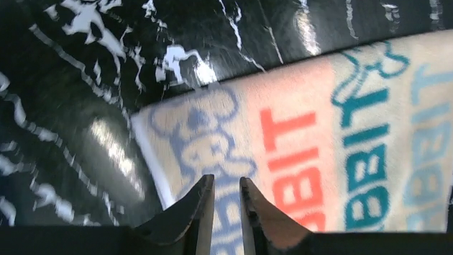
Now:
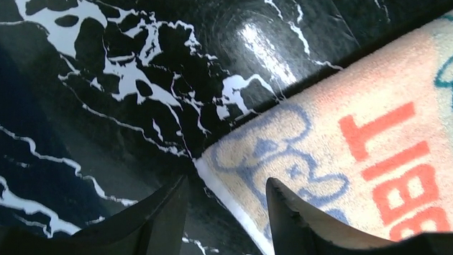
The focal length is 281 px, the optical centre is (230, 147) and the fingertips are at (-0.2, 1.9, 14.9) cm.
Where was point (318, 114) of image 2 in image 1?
[245, 99]
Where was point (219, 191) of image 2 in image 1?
[146, 149]
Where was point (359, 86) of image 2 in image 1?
[279, 85]
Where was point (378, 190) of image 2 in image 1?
[277, 182]
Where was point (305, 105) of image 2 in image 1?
[235, 89]
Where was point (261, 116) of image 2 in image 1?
[198, 91]
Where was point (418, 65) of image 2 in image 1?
[321, 81]
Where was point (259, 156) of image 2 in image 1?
[192, 127]
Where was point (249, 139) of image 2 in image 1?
[185, 107]
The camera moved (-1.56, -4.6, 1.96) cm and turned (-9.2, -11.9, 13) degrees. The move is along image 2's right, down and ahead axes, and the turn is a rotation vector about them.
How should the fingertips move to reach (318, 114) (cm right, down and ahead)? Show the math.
In image 1: (245, 99)
Lens distortion: small
Corrected for the turn = (245, 99) rotated by (9.2, 11.9, -13) degrees = (289, 40)
Shift in y = 40 - 114 = -74 px
Pixels from centre = 40 - 147 = -107 px
Depth = (focal length × move down - pixels from centre × move ahead) / shift = (281 × (-4.6) - (-107) × 1.96) / (-74) = (-1292.6 - (-209.72)) / (-74) = -1082.88 / (-74) = 14.6 cm
Right of the camera = (x - centre x) × depth / focal length = (318 - 230) × 14.6 / 281 = 4.6 cm
Down from the camera = (y - centre y) × depth / focal length = (114 - 147) × 14.6 / 281 = -1.7 cm
Offset = (right, down, depth) - fingertips = (4.6, -1.7, 14.6) - (-0.2, 1.9, 14.9) = (4.8, -3.6, -0.3) cm
Between the fingers? no
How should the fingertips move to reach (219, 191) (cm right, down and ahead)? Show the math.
In image 1: (146, 149)
Lens distortion: small
Corrected for the turn = (146, 149) rotated by (9.2, 11.9, -13) degrees = (203, 116)
Shift in y = 116 - 191 = -75 px
Pixels from centre = 116 - 147 = -31 px
Depth = (focal length × move down - pixels from centre × move ahead) / shift = (281 × (-4.6) - (-31) × 1.96) / (-75) = (-1292.6 - (-60.76)) / (-75) = -1231.84 / (-75) = 16.4 cm
Right of the camera = (x - centre x) × depth / focal length = (219 - 230) × 16.4 / 281 = -0.6 cm
Down from the camera = (y - centre y) × depth / focal length = (191 - 147) × 16.4 / 281 = 2.6 cm
Offset = (right, down, depth) - fingertips = (-0.6, 2.6, 16.4) - (-0.2, 1.9, 14.9) = (-0.4, 0.7, 1.5) cm
Between the fingers? maybe
